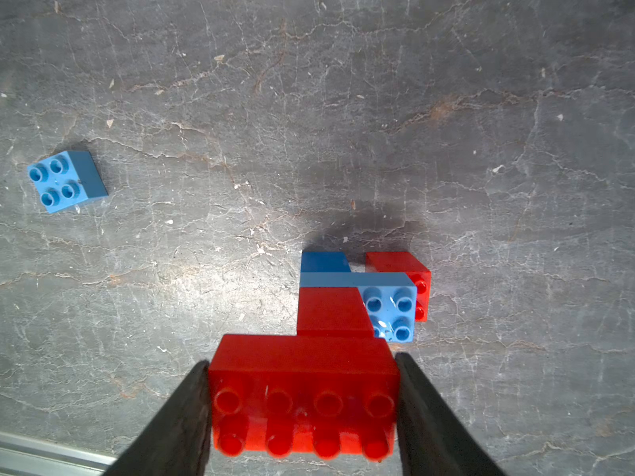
the surface at column 370, row 64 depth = 176 mm
dist the surface at column 351, row 202 to the surface at column 266, row 240 = 68 mm
the surface at column 370, row 64 / the surface at column 520, row 311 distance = 206 mm
the surface at column 92, row 287 → the surface at column 34, row 262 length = 49 mm
the surface at column 92, row 287 distance from viewpoint = 204 mm
the surface at column 351, row 202 distance to camera = 196 mm
